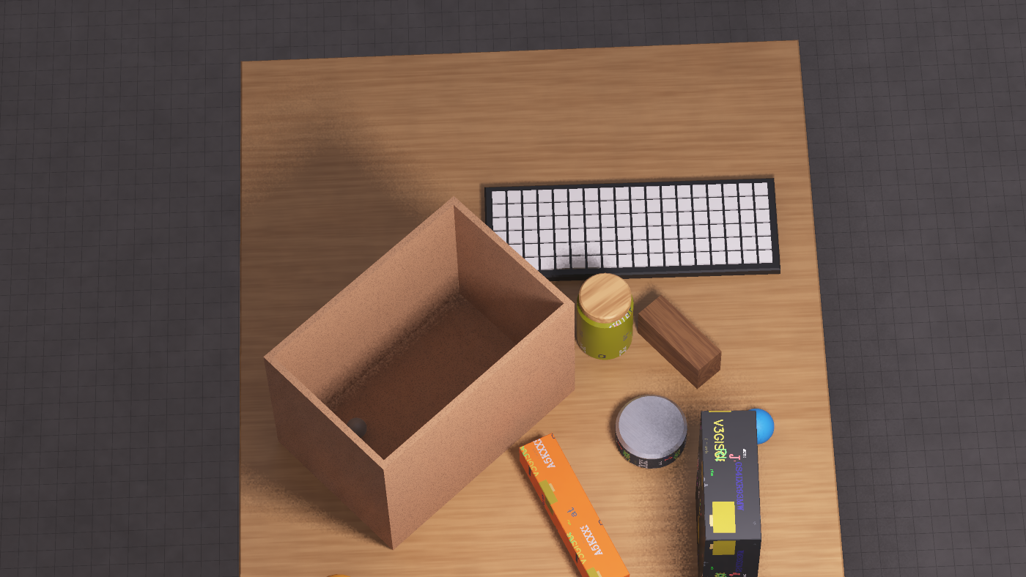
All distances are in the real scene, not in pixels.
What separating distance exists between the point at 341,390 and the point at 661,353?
1.270ft

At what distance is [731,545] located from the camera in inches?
153.22

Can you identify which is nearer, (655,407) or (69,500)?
(655,407)

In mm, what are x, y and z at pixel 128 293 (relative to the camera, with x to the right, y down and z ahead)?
(-583, 8, 5330)

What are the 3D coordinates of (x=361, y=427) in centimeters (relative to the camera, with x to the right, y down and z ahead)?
(-18.0, 16.6, 417.3)

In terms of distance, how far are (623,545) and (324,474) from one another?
0.361 m

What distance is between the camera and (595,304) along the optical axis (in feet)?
13.624

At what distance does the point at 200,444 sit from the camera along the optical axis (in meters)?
5.208

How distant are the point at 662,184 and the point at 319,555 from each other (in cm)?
64.0

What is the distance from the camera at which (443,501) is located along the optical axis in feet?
13.584

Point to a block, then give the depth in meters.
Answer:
(679, 341), 4.193 meters

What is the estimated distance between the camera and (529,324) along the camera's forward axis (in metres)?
4.163

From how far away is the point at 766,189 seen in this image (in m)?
4.328

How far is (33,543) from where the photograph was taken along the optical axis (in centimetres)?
513.6

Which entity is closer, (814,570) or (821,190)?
(814,570)

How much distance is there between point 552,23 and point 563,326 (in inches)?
61.69

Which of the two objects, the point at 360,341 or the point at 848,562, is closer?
the point at 360,341

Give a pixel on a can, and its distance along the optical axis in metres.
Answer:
(651, 431), 4.153 metres

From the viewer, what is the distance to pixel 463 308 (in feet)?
14.016
